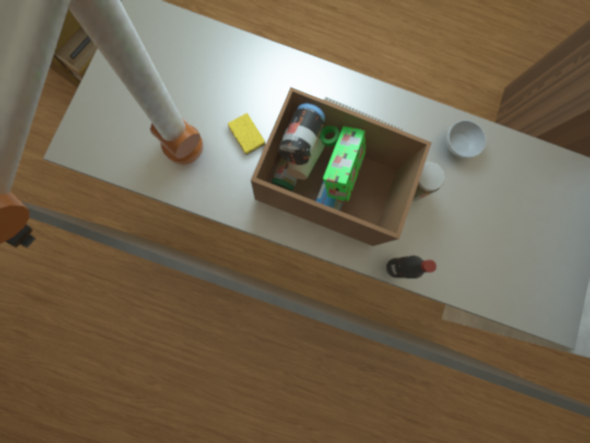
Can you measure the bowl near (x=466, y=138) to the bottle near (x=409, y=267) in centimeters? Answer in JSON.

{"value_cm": 51.0}

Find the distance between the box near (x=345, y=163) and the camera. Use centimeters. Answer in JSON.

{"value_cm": 88.3}

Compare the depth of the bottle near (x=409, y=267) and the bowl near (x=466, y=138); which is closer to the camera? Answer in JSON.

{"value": "bottle"}

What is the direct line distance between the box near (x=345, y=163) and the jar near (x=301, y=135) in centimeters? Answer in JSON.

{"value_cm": 13.0}

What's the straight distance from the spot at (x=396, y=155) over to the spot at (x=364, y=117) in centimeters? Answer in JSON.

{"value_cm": 18.1}

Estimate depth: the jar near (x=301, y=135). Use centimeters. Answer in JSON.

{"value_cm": 84.8}

